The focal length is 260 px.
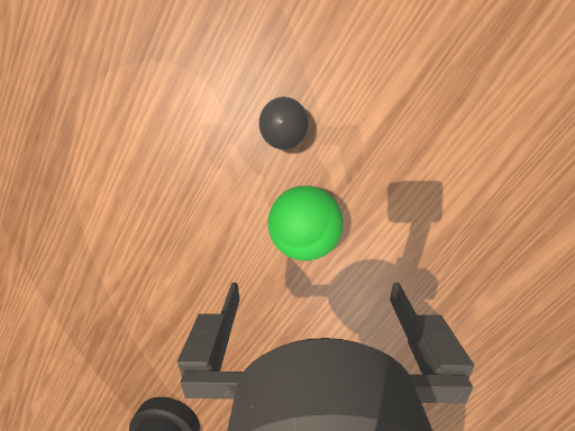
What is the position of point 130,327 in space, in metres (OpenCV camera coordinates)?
(-0.194, 0.139, 0.319)

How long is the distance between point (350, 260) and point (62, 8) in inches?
14.13

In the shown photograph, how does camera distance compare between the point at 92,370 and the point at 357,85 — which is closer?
the point at 357,85

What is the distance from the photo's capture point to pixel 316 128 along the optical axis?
24.0 centimetres

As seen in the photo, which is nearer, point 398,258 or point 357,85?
point 357,85

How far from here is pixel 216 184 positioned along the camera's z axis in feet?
0.860

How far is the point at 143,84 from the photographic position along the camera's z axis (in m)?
0.243

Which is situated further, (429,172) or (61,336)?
(61,336)

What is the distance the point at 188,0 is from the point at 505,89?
0.282 meters

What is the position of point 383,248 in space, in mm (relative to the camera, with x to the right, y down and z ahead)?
(99, 34, 265)

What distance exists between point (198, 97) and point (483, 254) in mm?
318

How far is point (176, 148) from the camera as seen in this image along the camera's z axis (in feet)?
0.840

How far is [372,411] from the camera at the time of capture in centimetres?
7.5

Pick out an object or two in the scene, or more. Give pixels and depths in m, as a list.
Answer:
- ball [306,222]: 0.197 m

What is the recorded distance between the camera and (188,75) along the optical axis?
0.237 meters

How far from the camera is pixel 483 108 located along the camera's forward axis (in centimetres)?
22.4

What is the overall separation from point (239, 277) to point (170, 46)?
0.235m

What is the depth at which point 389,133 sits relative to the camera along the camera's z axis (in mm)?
236
